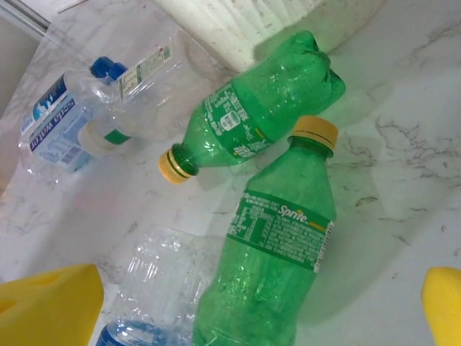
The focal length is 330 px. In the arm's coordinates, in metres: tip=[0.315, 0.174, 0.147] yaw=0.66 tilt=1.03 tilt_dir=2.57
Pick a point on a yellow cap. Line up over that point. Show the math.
Yellow cap: pixel (311, 127)
Where the gripper would land: (369, 312)
Error right in the image: about -0.011 m
Error up in the image: about 0.107 m
Image right, in the arm's axes = (cos(yaw), sin(yaw)) = (cos(0.66), sin(0.66)) = (0.790, 0.613)
Image up, in the arm's axes = (-sin(yaw), cos(yaw)) = (-0.613, 0.790)
Move = error right * image right + error up * image up = -0.011 * (0.790, 0.613) + 0.107 * (-0.613, 0.790) = (-0.074, 0.078) m
Goal = tip + move = (0.315, 0.174) + (-0.074, 0.078) = (0.241, 0.252) m
Distance to move = sqrt((-0.074)^2 + 0.078^2) = 0.108 m
Already lined up (within 0.02 m)? 0.108 >= 0.02, so no
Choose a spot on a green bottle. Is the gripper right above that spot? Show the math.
Green bottle: pixel (281, 226)
Where the gripper would land: (369, 312)
Error right in the image: about -0.029 m
Error up in the image: about 0.041 m
Image right, in the arm's axes = (cos(yaw), sin(yaw)) = (cos(0.66), sin(0.66)) = (0.790, 0.613)
Image up, in the arm's axes = (-sin(yaw), cos(yaw)) = (-0.613, 0.790)
Move = error right * image right + error up * image up = -0.029 * (0.790, 0.613) + 0.041 * (-0.613, 0.790) = (-0.048, 0.015) m
Goal = tip + move = (0.315, 0.174) + (-0.048, 0.015) = (0.267, 0.189) m
Distance to move = sqrt((-0.048)^2 + 0.015^2) = 0.050 m
Lined up (within 0.02 m)? 0.050 >= 0.02, so no
